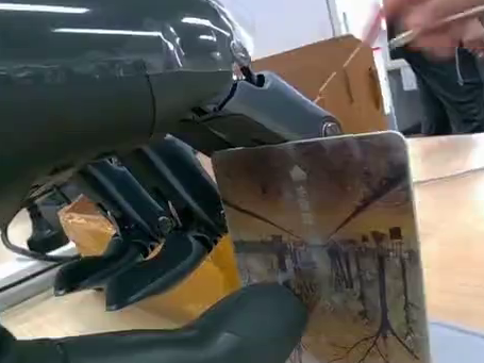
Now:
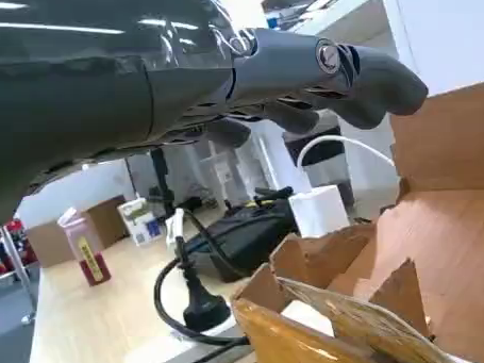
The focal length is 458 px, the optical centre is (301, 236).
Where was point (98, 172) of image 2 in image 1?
out of view
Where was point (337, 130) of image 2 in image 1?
hidden
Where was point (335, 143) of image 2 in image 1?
hidden
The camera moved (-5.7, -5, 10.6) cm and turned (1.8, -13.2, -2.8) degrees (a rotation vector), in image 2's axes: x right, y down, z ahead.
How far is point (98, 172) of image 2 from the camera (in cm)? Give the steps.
Same point in image 1: out of view, so can't triangulate
Depth by eye ≈ 136.0 cm
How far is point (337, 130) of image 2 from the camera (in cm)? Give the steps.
Same point in image 1: hidden, so can't triangulate
Depth by eye ≈ 61.7 cm
